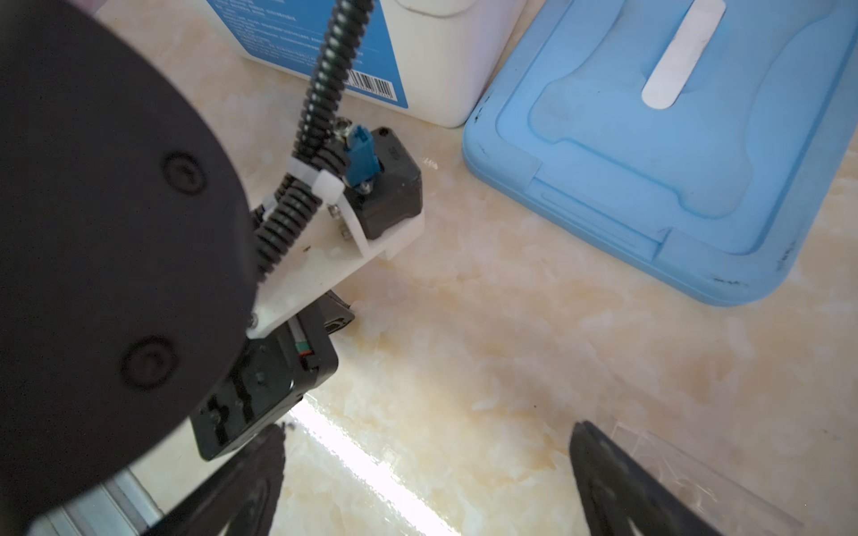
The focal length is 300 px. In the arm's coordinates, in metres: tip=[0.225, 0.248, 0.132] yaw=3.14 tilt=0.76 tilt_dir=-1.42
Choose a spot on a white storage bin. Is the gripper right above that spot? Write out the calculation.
White storage bin: pixel (433, 43)
Where the gripper would land: (449, 397)
Error right in the image ≈ 0.001 m
Error up in the image ≈ 0.200 m
Image right, in the arm's axes = (cos(yaw), sin(yaw)) = (cos(3.14), sin(3.14)) = (-1.000, 0.002)
Image up, in the arm's axes = (-sin(yaw), cos(yaw)) = (-0.002, -1.000)
Move = error right · image right + error up · image up = 0.001 · (-1.000, 0.002) + 0.200 · (-0.002, -1.000) = (-0.001, -0.200) m
New position = tip + move = (0.225, 0.248) + (-0.001, -0.200) = (0.224, 0.048) m
Length of the move = √((-0.001)² + (-0.200)²) = 0.200 m
Lined up (within 0.02 m)? 0.200 ≥ 0.02, so no
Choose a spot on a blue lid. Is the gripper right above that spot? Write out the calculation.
Blue lid: pixel (692, 186)
Where the gripper would land: (449, 397)
Error right in the image ≈ 0.177 m
Error up in the image ≈ 0.133 m
Image right, in the arm's axes = (cos(yaw), sin(yaw)) = (cos(3.14), sin(3.14)) = (-1.000, 0.002)
Image up, in the arm's axes = (-sin(yaw), cos(yaw)) = (-0.002, -1.000)
Move = error right · image right + error up · image up = 0.177 · (-1.000, 0.002) + 0.133 · (-0.002, -1.000) = (-0.177, -0.133) m
New position = tip + move = (0.225, 0.248) + (-0.177, -0.133) = (0.048, 0.115) m
Length of the move = √((-0.177)² + (-0.133)²) = 0.221 m
Lined up (within 0.02 m)? 0.221 ≥ 0.02, so no
